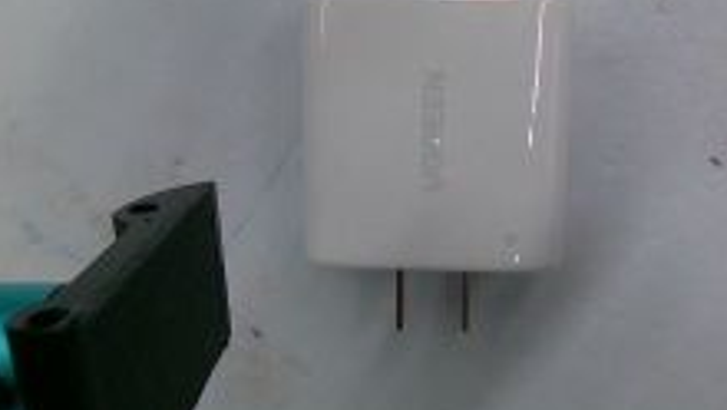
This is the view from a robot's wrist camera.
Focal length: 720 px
Question: Point (x=705, y=309) or point (x=507, y=203), farther from camera?
Answer: point (x=705, y=309)

Question: distance from camera to point (x=242, y=352)? I need it in cm.
Answer: ~16.3 centimeters

Question: Locate the small white plug-in charger with one point. Don't guess: give None if it isn't shown.
Answer: (x=437, y=127)

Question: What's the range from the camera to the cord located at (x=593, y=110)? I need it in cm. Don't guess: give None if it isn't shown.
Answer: None

